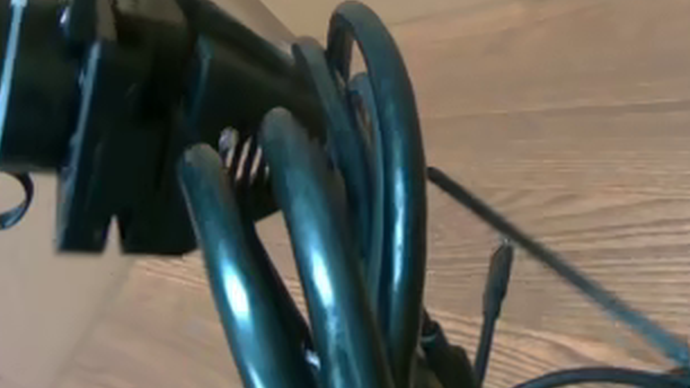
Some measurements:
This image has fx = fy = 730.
### Give me the direct distance from the spot at column 341, row 307 to the spot at column 668, row 71. Give it in cm. Leave out the unit.
60.8

### is the spot at column 163, row 222 closer than 50cm to the camera
(yes/no)
Yes

### What's the distance to the spot at column 668, row 71 from the camera position in cm? Leave out the unit.
59.6

### So how far is the spot at column 163, row 222 from the spot at column 666, row 14 in cm? Leave out the unit.
56.8

